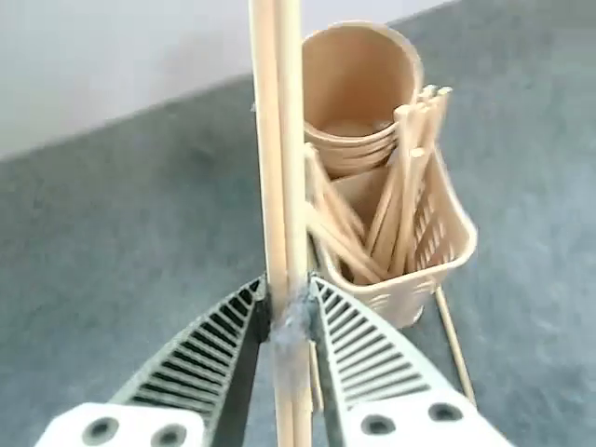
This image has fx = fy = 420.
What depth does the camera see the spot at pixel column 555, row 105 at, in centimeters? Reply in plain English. Somewhere near 41.0 centimetres.
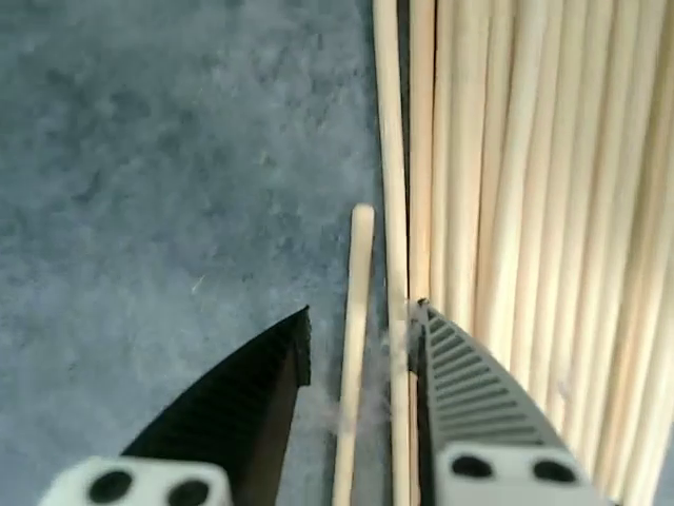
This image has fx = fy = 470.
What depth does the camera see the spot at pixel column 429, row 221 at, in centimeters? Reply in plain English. Somewhere near 12.8 centimetres.
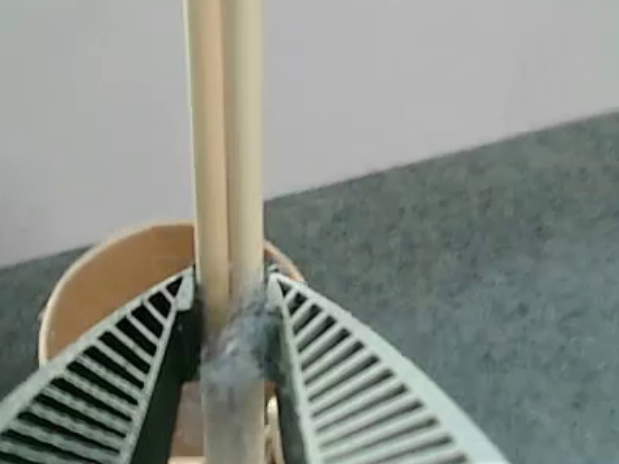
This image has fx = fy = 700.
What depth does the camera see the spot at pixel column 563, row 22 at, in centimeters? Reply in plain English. Somewhere near 48.3 centimetres.
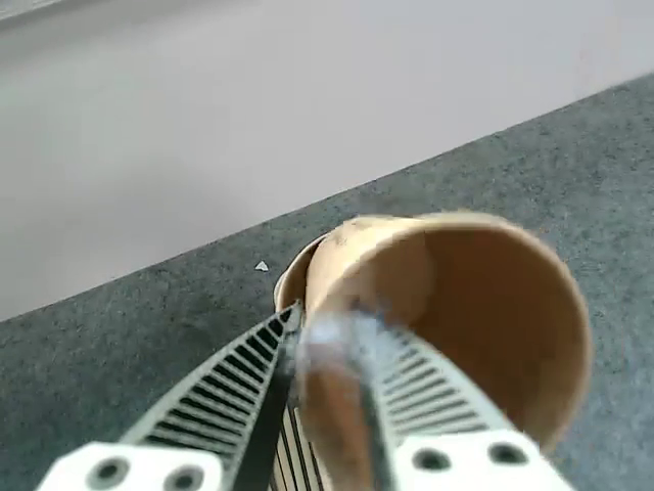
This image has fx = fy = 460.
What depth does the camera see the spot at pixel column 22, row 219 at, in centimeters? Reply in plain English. Somewhere near 34.5 centimetres.
